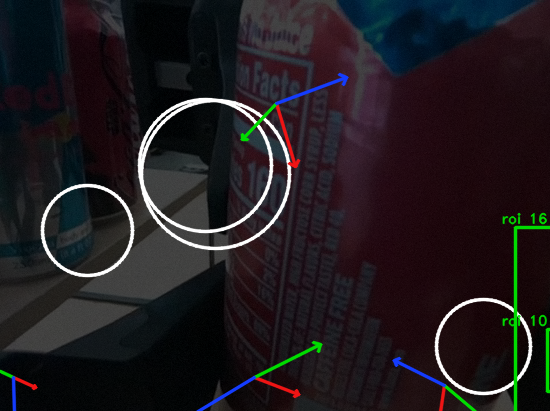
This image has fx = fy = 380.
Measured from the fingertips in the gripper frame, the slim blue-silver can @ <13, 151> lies 0.129 meters left, 0.028 meters up and 0.045 meters forward.
